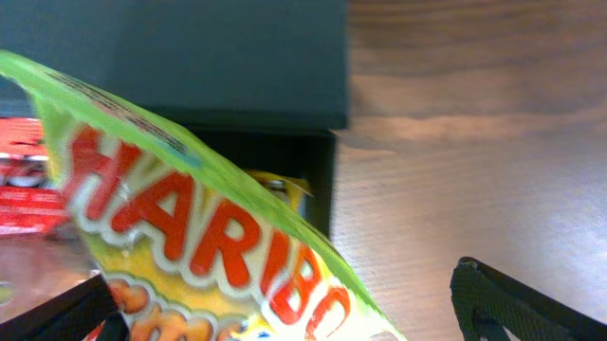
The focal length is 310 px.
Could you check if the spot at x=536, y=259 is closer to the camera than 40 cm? Yes
